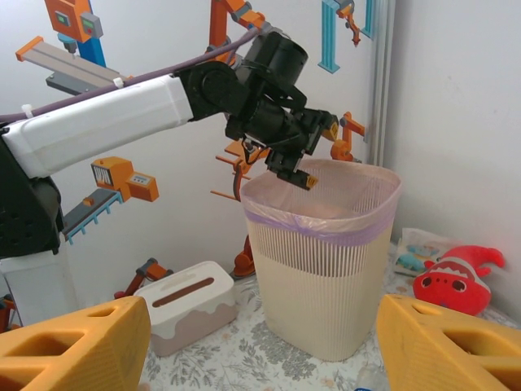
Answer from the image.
Is the tool tip left of the ribbed pale-pink bin at [319, 239]?
Options: Yes | No
Yes
How deep is the ribbed pale-pink bin at [319, 239] relative to the fingertips, in the gripper's pointing direction?
Options: 14.8 cm | 30.8 cm
30.8 cm
